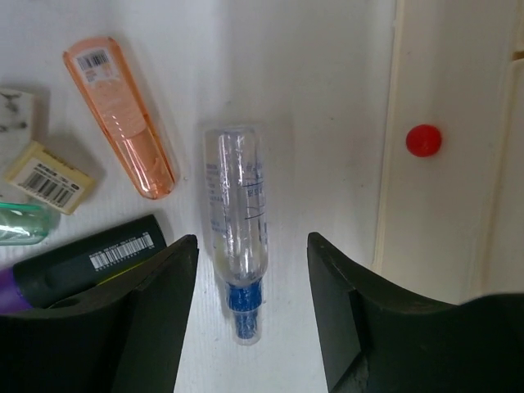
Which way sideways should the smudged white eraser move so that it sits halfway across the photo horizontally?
Right.

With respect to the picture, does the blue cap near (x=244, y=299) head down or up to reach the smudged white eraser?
Up.

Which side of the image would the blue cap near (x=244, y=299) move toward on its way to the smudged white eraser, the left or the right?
Left.

